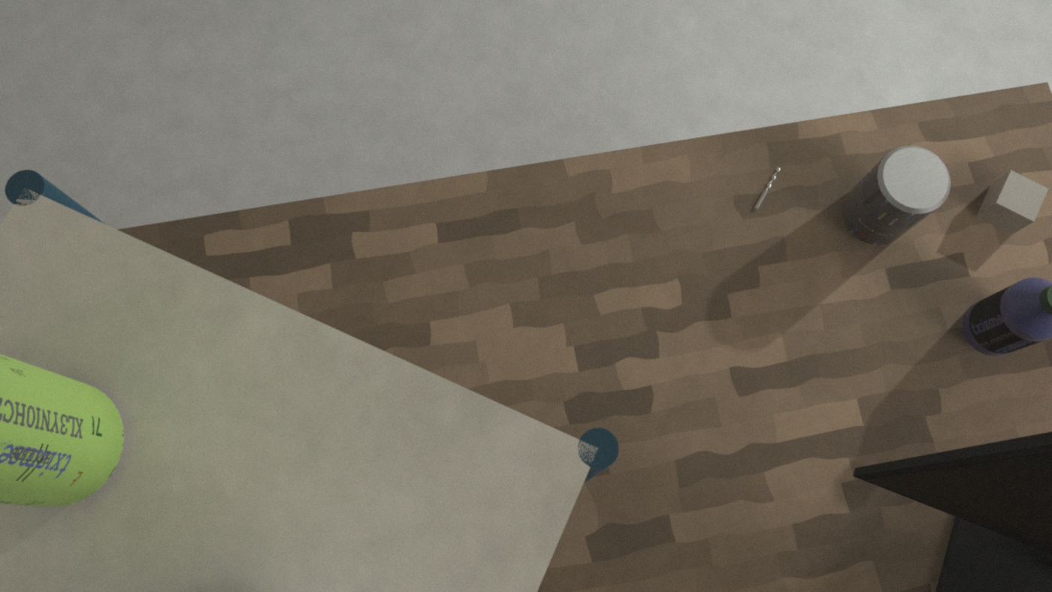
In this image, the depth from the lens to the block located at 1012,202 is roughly 968 millimetres.
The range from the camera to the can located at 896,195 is 897 millimetres.
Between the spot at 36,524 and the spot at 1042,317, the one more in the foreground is the spot at 36,524.
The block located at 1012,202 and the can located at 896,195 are 171 millimetres apart.
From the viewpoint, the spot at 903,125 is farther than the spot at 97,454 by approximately 676 millimetres.
